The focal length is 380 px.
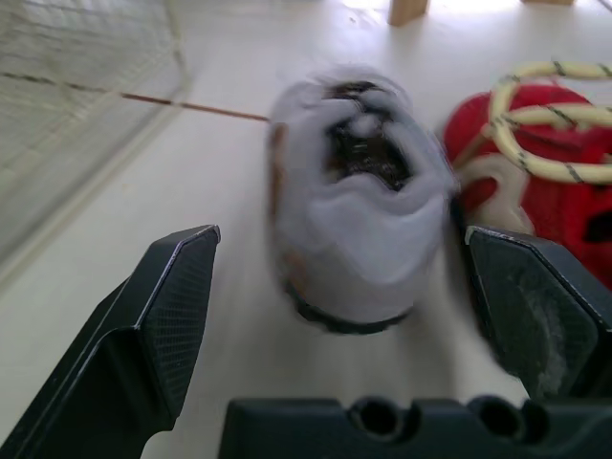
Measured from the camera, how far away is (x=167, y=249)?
0.079 metres

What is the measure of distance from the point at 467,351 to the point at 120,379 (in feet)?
0.337

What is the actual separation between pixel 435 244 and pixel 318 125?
49mm

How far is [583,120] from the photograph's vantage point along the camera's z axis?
0.420ft

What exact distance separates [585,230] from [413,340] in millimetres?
62

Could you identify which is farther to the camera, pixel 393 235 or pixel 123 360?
pixel 393 235

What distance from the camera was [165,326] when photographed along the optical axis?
68 millimetres

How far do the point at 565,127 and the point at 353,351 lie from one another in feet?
0.357

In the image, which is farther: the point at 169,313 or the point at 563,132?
the point at 563,132

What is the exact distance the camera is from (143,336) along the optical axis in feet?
0.200

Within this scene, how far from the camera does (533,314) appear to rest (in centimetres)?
7.3

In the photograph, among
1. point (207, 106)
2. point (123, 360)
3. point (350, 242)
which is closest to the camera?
point (123, 360)

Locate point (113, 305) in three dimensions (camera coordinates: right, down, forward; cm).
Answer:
(-3.4, 1.3, 6.5)

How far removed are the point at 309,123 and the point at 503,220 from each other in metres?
0.073

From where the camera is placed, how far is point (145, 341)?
0.201ft

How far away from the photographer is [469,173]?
140mm

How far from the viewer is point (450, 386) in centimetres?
11.3

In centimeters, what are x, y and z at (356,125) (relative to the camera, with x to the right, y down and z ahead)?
(1.6, -3.2, 11.6)

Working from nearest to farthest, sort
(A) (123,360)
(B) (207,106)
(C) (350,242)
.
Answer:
1. (A) (123,360)
2. (C) (350,242)
3. (B) (207,106)

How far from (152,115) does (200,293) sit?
0.154 m

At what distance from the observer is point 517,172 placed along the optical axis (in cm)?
12.2

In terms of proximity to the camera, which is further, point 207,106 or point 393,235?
point 207,106

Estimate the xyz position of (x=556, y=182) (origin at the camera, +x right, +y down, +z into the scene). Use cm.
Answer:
(7.9, -1.5, 11.6)
